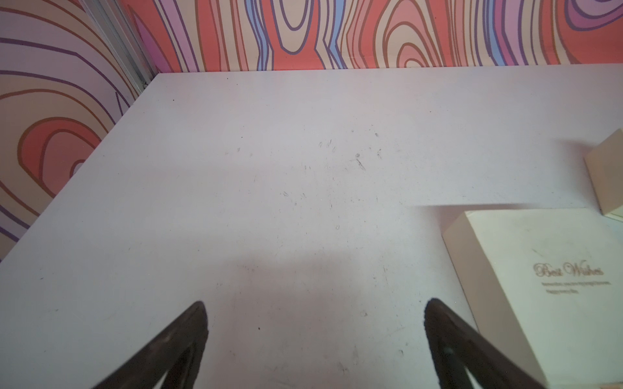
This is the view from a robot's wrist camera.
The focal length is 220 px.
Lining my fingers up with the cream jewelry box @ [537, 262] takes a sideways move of 0.14 m right.
